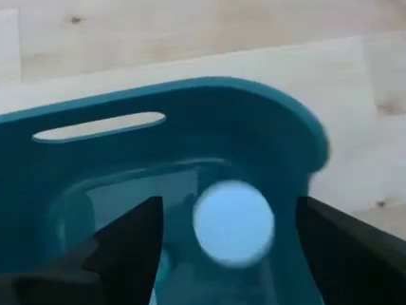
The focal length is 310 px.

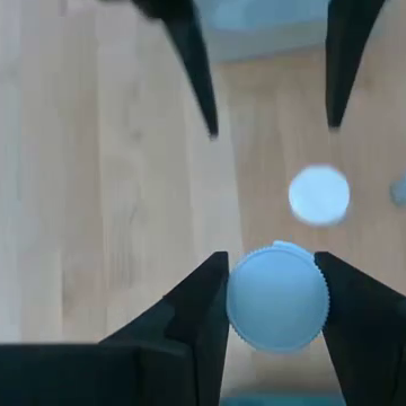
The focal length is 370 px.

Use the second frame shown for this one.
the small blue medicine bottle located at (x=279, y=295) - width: 0.026 m
